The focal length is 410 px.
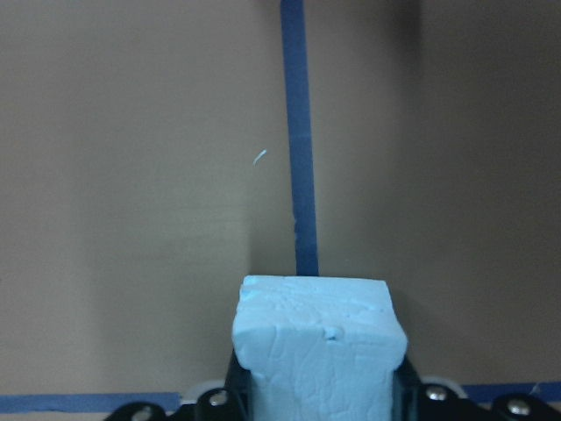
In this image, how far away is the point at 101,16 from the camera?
173 millimetres

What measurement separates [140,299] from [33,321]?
0.055m

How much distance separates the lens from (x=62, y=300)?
19.2 centimetres

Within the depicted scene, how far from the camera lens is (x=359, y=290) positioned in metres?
0.162

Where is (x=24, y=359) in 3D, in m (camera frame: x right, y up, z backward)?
(-0.126, -0.072, -0.197)

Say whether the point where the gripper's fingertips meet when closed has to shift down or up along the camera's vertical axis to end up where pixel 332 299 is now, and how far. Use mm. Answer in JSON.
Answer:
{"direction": "up", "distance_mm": 25}

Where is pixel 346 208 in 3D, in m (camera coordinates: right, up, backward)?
(0.028, 0.002, -0.178)

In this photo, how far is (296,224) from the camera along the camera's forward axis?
0.181m

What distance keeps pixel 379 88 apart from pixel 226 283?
10.9cm

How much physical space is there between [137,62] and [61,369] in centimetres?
14.9

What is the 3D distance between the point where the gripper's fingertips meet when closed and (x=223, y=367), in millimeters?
54

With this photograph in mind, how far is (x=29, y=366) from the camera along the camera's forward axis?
0.198 metres

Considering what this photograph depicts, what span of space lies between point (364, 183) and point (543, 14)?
98 mm

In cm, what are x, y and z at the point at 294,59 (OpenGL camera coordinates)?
(0.5, 6.4, -17.1)

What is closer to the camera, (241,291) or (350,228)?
(241,291)

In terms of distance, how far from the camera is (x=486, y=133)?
0.561 ft

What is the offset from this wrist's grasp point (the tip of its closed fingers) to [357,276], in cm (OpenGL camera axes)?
(2.1, 2.9, -2.2)

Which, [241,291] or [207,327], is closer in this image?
[241,291]

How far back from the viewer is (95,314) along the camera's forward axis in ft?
0.630

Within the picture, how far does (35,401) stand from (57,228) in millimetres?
89

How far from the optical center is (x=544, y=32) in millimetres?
164

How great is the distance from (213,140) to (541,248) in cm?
15.0

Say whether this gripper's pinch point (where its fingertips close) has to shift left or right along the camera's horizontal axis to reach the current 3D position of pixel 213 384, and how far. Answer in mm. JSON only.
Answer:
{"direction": "left", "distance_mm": 45}

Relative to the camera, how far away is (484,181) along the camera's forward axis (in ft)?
0.569

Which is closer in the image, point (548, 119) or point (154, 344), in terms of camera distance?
point (548, 119)
